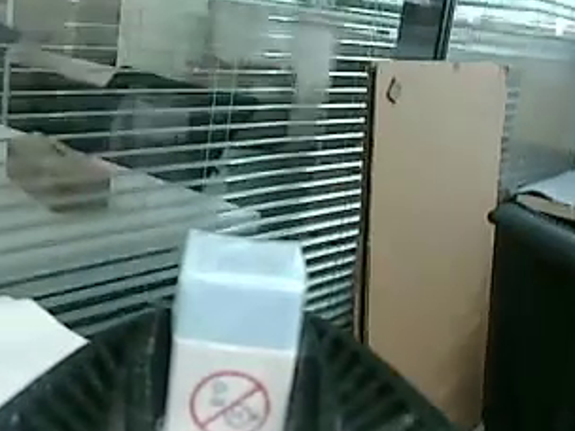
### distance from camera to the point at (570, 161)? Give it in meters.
The camera is 2.108m from the point at (570, 161).

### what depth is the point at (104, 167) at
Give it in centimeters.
I'd estimate 95.9cm.

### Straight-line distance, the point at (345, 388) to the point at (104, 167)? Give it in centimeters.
87.4cm

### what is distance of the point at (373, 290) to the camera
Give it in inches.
Somewhere near 50.9in.

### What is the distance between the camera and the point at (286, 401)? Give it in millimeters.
About 129mm from the camera.

